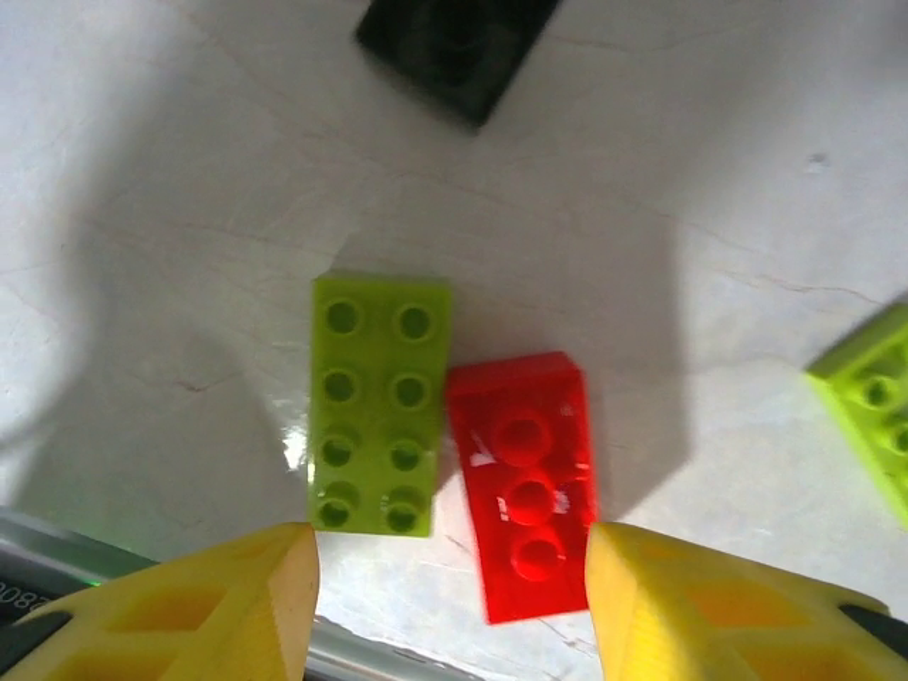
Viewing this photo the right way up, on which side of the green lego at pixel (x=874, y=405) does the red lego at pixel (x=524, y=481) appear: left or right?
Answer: left
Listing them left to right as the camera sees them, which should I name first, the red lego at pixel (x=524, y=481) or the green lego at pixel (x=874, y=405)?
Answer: the red lego
